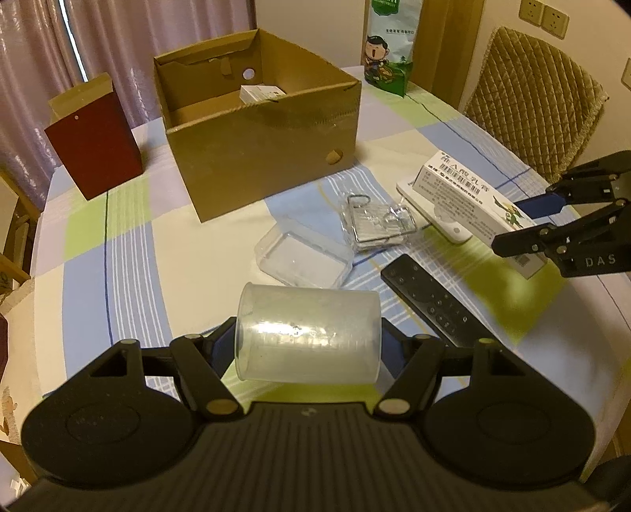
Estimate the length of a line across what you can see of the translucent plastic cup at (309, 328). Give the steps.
Real size ≈ 4.8 cm
Edges: (305, 384), (312, 288)
Apparent size = √((312 − 305)² + (384 − 288)²) = 96 px
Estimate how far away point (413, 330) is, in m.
0.251
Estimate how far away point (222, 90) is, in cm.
50.5
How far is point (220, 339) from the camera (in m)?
0.113
